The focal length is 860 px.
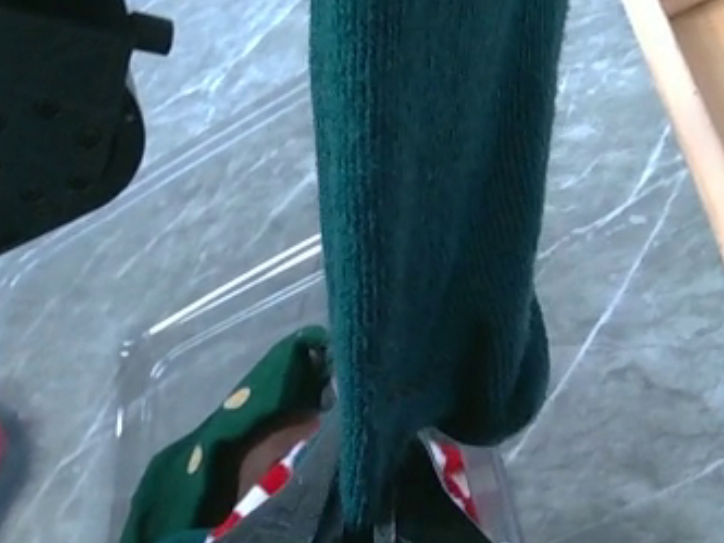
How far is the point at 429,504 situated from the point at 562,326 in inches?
13.07

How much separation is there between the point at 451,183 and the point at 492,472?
312 mm

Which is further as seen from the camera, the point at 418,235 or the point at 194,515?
the point at 194,515

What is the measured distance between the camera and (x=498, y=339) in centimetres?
11.9

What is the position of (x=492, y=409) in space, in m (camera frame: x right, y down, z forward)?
(0.019, 0.020, 0.124)

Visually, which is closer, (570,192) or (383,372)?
(383,372)

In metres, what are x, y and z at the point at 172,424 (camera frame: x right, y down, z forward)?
(-0.117, 0.095, 0.531)

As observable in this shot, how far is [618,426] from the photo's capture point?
37.1 centimetres

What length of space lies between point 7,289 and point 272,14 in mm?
320

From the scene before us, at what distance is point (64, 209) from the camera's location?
24.7 cm

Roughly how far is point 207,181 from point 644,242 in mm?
352

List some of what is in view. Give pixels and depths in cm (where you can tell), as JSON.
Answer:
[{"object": "dotted sock", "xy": [218, 450], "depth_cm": 43.7}, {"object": "green sock", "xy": [433, 131], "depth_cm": 9.3}, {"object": "clear tray", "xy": [42, 359]}]

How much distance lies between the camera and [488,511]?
0.383m

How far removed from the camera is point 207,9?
0.801 meters

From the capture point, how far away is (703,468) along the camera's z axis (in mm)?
341

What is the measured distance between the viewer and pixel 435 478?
0.351ft

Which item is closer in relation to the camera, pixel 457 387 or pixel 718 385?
pixel 457 387

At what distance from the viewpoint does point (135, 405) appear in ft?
1.839
